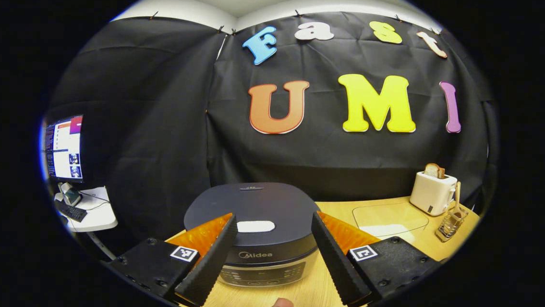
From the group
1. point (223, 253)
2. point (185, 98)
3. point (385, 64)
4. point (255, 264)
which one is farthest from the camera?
point (185, 98)

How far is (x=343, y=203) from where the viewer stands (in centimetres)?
54.8

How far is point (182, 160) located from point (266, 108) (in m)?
0.52

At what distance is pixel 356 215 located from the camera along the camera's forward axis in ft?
1.43

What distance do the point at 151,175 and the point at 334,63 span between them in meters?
1.04

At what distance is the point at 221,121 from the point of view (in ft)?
2.42

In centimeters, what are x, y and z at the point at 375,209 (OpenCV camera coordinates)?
(39.4, 24.7, 45.3)

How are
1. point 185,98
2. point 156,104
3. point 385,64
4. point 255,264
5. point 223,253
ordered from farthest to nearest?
point 185,98, point 156,104, point 385,64, point 255,264, point 223,253

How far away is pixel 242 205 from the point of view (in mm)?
230

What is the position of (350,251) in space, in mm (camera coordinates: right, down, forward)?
(45, 66, 64)

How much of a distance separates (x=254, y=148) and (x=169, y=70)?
2.303ft

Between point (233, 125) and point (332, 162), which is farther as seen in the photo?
point (233, 125)

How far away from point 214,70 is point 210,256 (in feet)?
3.38

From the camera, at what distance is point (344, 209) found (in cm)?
49.8

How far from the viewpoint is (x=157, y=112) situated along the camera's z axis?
569mm

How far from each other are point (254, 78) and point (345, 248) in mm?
854

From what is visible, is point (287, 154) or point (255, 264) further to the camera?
point (287, 154)

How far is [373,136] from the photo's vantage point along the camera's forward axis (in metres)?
0.50

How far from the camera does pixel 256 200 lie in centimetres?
25.1

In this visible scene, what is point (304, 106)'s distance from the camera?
0.61m

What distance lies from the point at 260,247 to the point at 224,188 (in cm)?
19.9

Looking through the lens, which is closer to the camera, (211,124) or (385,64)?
(385,64)

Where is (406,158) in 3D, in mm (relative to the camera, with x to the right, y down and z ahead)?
(540, 24, 438)
